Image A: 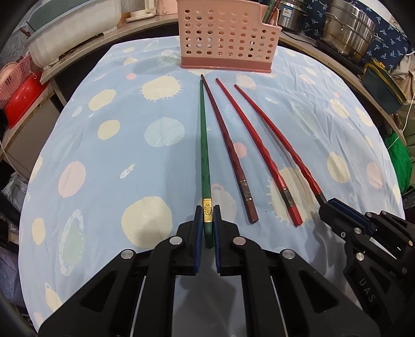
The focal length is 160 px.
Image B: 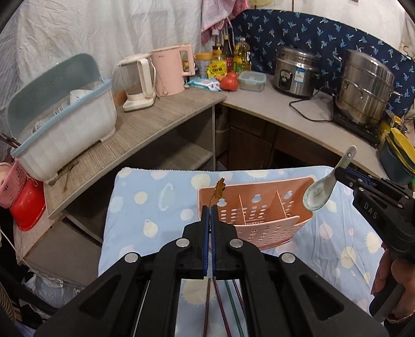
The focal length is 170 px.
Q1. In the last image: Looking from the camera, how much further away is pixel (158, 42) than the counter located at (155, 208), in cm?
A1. 31.1

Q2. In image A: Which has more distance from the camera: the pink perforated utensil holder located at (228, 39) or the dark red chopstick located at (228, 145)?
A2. pink perforated utensil holder

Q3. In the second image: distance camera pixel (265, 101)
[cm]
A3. 70.1

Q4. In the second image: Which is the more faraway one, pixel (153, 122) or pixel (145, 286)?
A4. pixel (153, 122)

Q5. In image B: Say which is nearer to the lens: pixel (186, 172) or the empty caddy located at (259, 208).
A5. empty caddy located at (259, 208)

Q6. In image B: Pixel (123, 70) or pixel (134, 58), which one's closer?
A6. pixel (134, 58)

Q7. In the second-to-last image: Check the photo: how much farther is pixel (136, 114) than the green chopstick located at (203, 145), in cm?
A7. 2.9

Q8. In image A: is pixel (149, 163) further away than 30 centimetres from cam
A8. no

